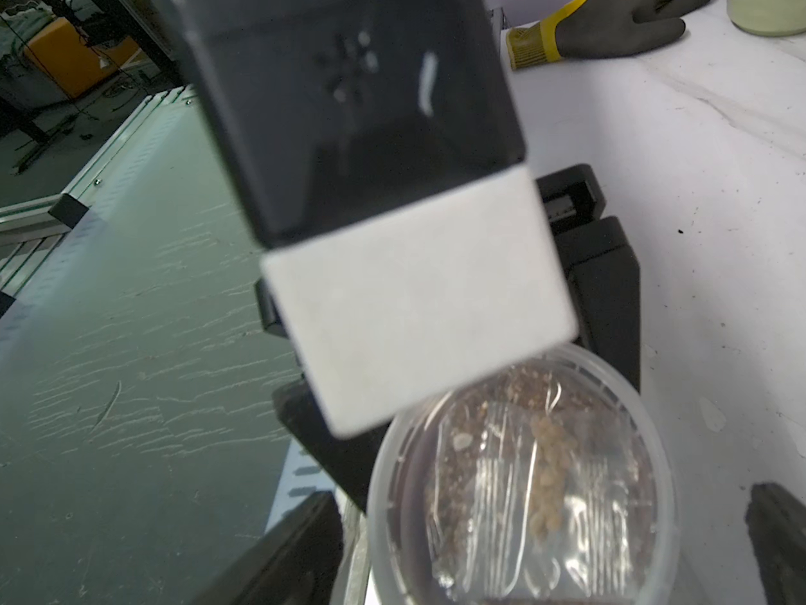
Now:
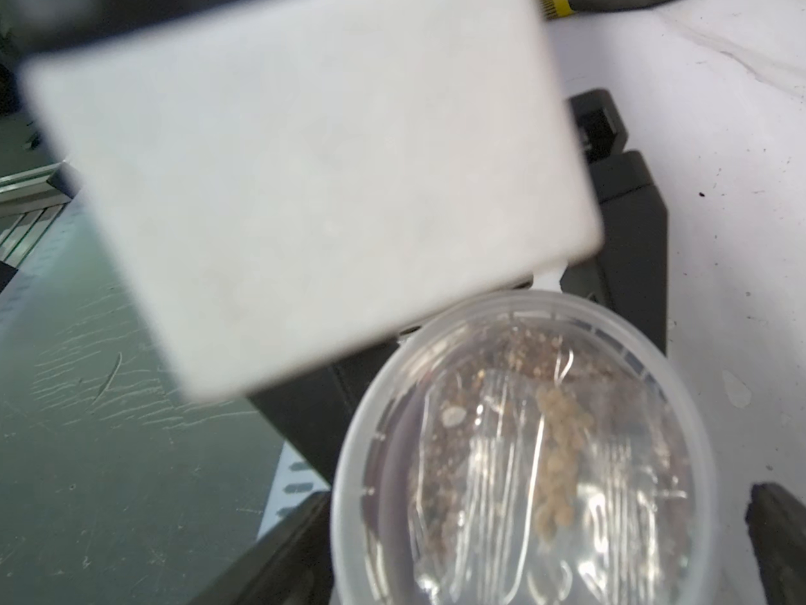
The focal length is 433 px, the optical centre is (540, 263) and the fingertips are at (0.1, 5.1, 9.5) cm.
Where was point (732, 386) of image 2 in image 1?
[708, 411]
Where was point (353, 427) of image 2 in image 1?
[381, 452]
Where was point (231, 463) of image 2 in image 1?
[230, 489]
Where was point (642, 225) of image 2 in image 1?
[617, 279]
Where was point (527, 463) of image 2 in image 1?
[523, 479]
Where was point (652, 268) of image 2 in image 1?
[626, 315]
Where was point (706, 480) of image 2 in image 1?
[665, 492]
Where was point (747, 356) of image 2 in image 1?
[722, 383]
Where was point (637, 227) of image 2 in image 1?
[613, 281]
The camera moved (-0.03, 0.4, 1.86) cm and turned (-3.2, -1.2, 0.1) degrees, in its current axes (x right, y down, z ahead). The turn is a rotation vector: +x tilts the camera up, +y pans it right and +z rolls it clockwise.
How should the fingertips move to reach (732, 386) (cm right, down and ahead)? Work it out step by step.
In image 1: (708, 411)
Lens distortion: small
Corrected for the turn = (708, 411) rotated by (3.2, 1.2, -0.1) degrees = (716, 385)
Shift in x = 716 − 732 = -16 px
Pixels from centre = 716 − 540 = 176 px
Depth = (focal length × move right − pixels from centre × move ahead) ÷ shift = (433 × (-0.03) − 176 × 1.86) ÷ (-16) = (-12.99 − 327.36) ÷ (-16) = -340.35 ÷ (-16) = 21.3 cm
Right of the camera ≈ 9.4 cm
Down from the camera ≈ 5.6 cm
From the fingertips = (right, down, depth) − fingertips = (9.4, 5.6, 21.3) − (0.1, 5.1, 9.5) = (9.3, 0.5, 11.8) cm
Between the fingers? no
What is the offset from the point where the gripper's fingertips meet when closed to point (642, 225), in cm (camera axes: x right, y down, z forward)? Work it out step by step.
In image 1: (617, 279)
Lens distortion: small, but non-square pixels can throw off triangulation
Estimated depth ≈ 10.4 cm
Right of the camera = (x − centre x) × depth ÷ focal length = (642 − 540) × 10.4 ÷ 433 = 2.4 cm
Down from the camera = (y − centre y) × depth ÷ focal length = (225 − 263) × 10.4 ÷ 433 = -0.9 cm
From the fingertips = (right, down, depth) − fingertips = (2.4, -0.9, 10.4) − (0.1, 5.1, 9.5) = (2.3, -6.0, 0.9) cm
Between the fingers? no
